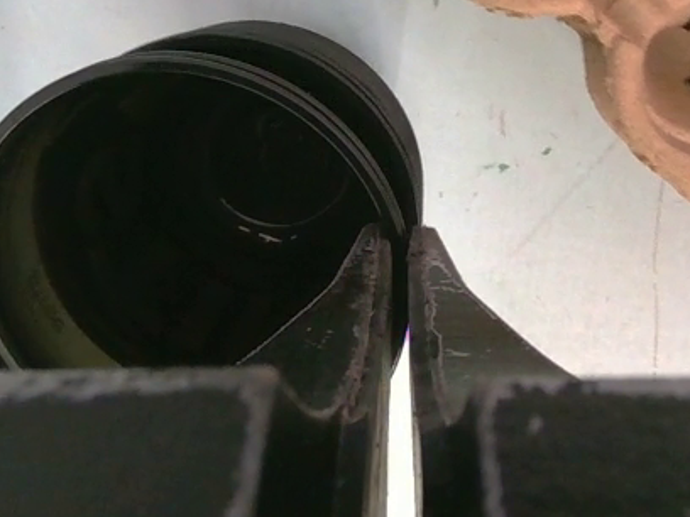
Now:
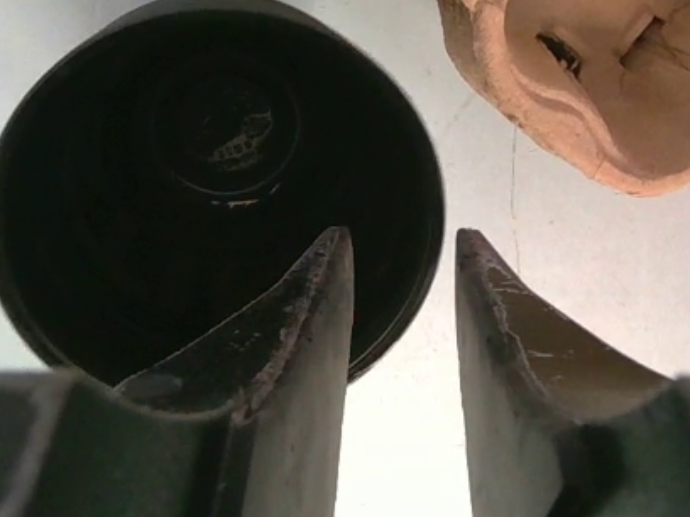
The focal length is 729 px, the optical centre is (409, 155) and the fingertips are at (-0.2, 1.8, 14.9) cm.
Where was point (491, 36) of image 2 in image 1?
[625, 72]
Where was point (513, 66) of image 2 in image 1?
[648, 106]
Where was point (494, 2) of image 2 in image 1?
[632, 39]
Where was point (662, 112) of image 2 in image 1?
out of view
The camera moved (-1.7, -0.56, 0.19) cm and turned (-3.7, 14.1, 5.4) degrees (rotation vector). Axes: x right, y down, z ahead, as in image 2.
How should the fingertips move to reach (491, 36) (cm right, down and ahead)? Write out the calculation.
In image 1: (625, 72)
Lens distortion: small
Without the rotation = (625, 72) rotated by (3.7, -14.1, -5.4) degrees = (430, 17)
Parallax in x = 430 − 491 = -61 px
Pixels from centre = 430 − 409 = 21 px
Depth = (focal length × move right − pixels from centre × move ahead) / parallax = (729 × (-1.7) − 21 × 0.19) / (-61) = (-1239.3 − 3.99) / (-61) = -1243.29 / (-61) = 20.4 cm
Right of the camera = (x − centre x) × depth / focal length = (491 − 409) × 20.4 / 729 = 2.3 cm
Down from the camera = (y − centre y) × depth / focal length = (36 − 155) × 20.4 / 729 = -3.3 cm
From the fingertips = (right, down, depth) − fingertips = (2.3, -3.3, 20.4) − (-0.2, 1.8, 14.9) = (2.5, -5.1, 5.5) cm
Between the fingers? no
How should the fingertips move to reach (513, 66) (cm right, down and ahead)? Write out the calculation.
In image 1: (648, 106)
Lens distortion: small
Without the rotation = (648, 106) rotated by (3.7, -14.1, -5.4) degrees = (454, 48)
Parallax in x = 454 − 513 = -59 px
Pixels from centre = 454 − 409 = 45 px
Depth = (focal length × move right − pixels from centre × move ahead) / parallax = (729 × (-1.7) − 45 × 0.19) / (-59) = (-1239.3 − 8.55) / (-59) = -1247.85 / (-59) = 21.1 cm
Right of the camera = (x − centre x) × depth / focal length = (513 − 409) × 21.1 / 729 = 3.0 cm
Down from the camera = (y − centre y) × depth / focal length = (66 − 155) × 21.1 / 729 = -2.6 cm
From the fingertips = (right, down, depth) − fingertips = (3.0, -2.6, 21.1) − (-0.2, 1.8, 14.9) = (3.2, -4.4, 6.2) cm
Between the fingers? no
